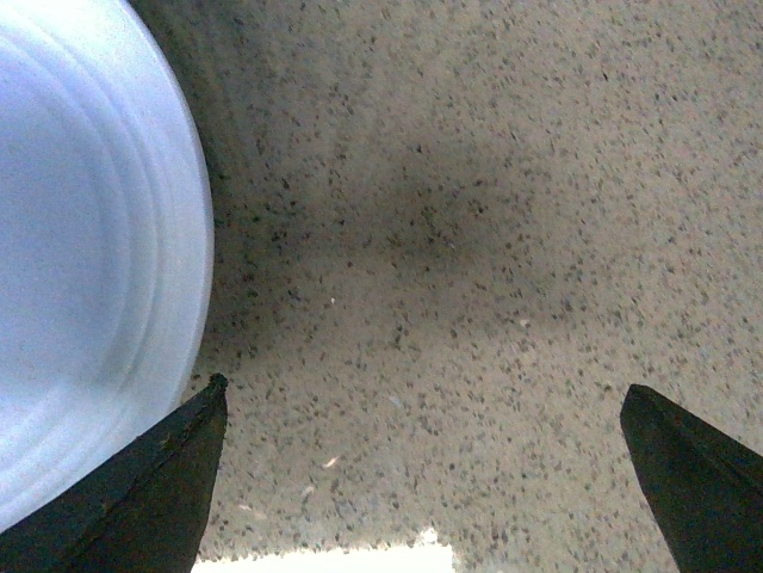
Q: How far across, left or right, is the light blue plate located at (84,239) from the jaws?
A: Left by 10 cm
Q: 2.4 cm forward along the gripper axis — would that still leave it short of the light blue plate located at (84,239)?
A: Yes
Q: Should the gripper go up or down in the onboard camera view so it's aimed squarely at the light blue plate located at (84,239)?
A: Up
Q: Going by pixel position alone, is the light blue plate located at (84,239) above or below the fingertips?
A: Above
